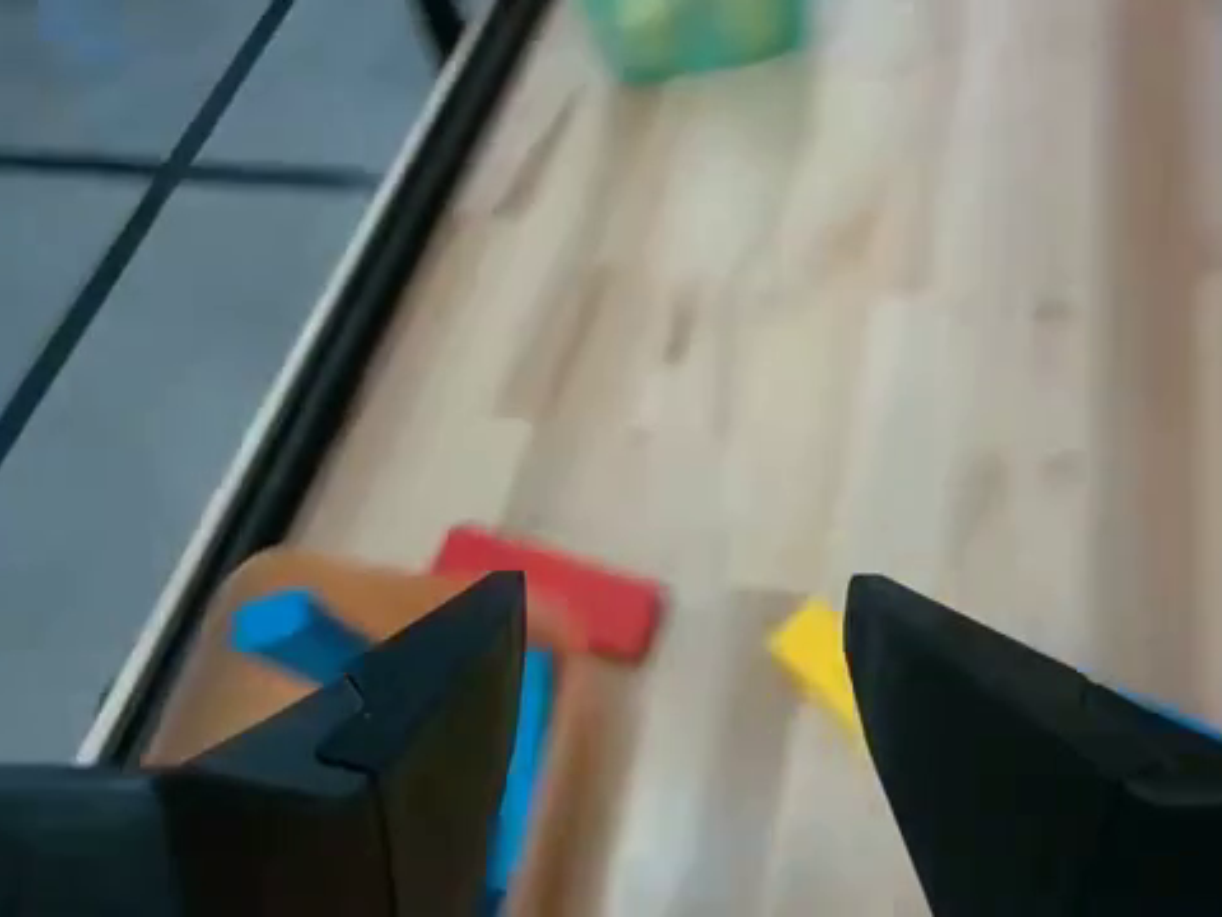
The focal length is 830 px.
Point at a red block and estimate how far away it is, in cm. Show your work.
Location: (612, 599)
Endpoints: (438, 558), (654, 627)
Size in pixels = sqrt((654 - 438)**2 + (627 - 558)**2) = 227 px
Physical size ~ 9.0 cm
Depth = focal length * physical size / size in pixels = 830 * 9.0 / 227 = 32.9 cm
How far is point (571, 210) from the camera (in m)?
0.425
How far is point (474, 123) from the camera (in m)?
0.464
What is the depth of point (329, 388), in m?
0.379
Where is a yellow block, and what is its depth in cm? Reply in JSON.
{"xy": [803, 645], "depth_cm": 28.5}
